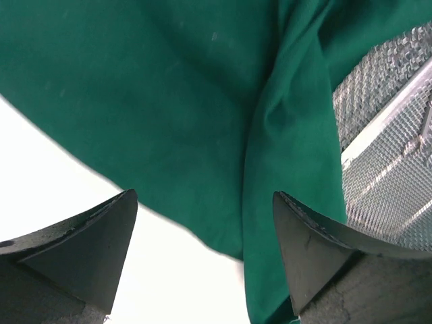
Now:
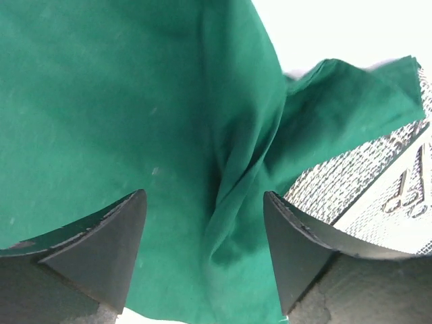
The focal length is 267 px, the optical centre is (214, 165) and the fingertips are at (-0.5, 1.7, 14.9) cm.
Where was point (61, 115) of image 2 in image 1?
out of view
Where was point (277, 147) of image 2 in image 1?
[330, 28]
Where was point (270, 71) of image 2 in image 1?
out of view
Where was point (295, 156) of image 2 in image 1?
[346, 37]
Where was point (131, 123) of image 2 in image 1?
out of view
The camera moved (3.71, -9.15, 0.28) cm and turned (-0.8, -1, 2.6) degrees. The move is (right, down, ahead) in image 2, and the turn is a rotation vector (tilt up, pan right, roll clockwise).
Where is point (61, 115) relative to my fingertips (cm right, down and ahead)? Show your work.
Match in image 1: out of view, so can't triangulate
Depth ≈ 15.7 cm
Right of the camera = (x - centre x) × depth / focal length = (61 - 214) × 15.7 / 267 = -9.0 cm
Down from the camera = (y - centre y) × depth / focal length = (115 - 165) × 15.7 / 267 = -2.9 cm
Offset = (right, down, depth) - fingertips = (-9.0, -2.9, 15.7) - (-0.5, 1.7, 14.9) = (-8.5, -4.6, 0.8) cm
Between the fingers? no
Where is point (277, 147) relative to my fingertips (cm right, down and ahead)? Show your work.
Match in image 1: (330, 28)
Lens distortion: small
With the camera's turn undone = (330, 28) rotated by (0.8, 1, -2.6) degrees = (330, 17)
Disparity in y = 17 - 147 = -130 px
Pixels from centre = 17 - 165 = -148 px
Depth = (focal length × move down - pixels from centre × move ahead) / disparity = (267 × (-9.15) - (-148) × 0.28) / (-130) = (-2443.05 - (-41.44)) / (-130) = -2401.61 / (-130) = 18.5 cm
Right of the camera = (x - centre x) × depth / focal length = (277 - 214) × 18.5 / 267 = 4.4 cm
Down from the camera = (y - centre y) × depth / focal length = (147 - 165) × 18.5 / 267 = -1.2 cm
Offset = (right, down, depth) - fingertips = (4.4, -1.2, 18.5) - (-0.5, 1.7, 14.9) = (4.9, -2.9, 3.6) cm
Between the fingers? no
